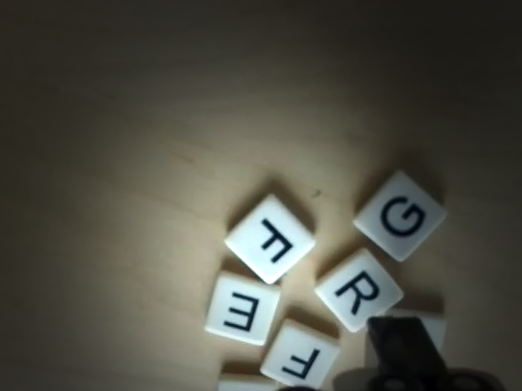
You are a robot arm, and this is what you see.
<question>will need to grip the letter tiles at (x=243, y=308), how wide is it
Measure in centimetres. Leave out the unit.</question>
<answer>1.9</answer>
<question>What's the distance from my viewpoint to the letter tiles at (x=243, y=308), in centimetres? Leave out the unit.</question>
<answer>17.7</answer>
